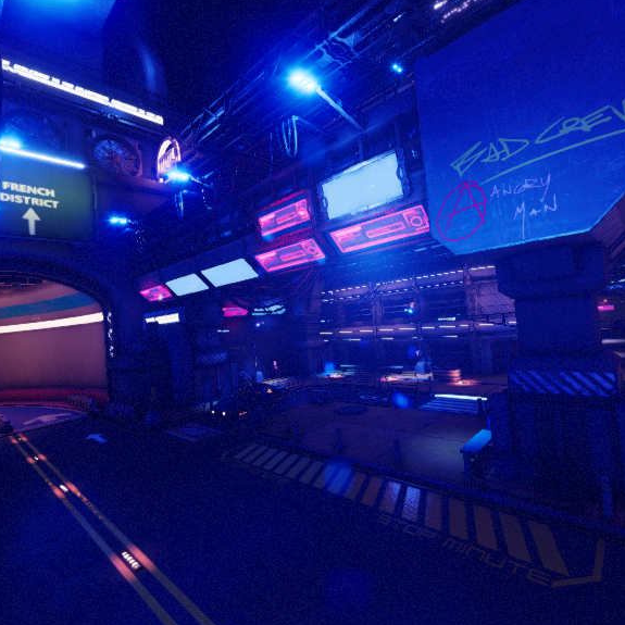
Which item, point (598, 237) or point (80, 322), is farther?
point (80, 322)

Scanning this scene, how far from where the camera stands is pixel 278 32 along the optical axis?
43508 mm

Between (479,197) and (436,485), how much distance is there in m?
9.34

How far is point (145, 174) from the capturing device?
3234cm

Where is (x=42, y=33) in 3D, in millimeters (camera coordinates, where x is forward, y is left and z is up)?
(33463, 25452, 26473)

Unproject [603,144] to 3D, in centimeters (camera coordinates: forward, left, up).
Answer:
(754, -658, 380)

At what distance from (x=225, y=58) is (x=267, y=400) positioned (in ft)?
168

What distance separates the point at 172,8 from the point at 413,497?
215ft

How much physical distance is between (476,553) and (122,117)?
35934 mm

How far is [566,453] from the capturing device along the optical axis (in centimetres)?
1029

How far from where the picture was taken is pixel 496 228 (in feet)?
30.1

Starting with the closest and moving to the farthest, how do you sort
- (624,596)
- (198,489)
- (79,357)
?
1. (624,596)
2. (198,489)
3. (79,357)

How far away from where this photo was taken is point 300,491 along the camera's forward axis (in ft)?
41.1

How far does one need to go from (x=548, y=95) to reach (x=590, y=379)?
8.07m

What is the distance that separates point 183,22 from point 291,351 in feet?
163

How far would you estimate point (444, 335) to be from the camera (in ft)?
102

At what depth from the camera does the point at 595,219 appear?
304 inches

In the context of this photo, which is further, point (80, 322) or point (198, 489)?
point (80, 322)

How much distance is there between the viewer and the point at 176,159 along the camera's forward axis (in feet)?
95.5

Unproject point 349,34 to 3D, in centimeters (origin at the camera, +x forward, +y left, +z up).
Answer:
(1893, -208, 1542)

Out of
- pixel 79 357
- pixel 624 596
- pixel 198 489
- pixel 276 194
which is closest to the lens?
pixel 624 596

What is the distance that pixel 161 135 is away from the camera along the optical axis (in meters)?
31.6

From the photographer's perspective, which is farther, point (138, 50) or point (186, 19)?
point (186, 19)
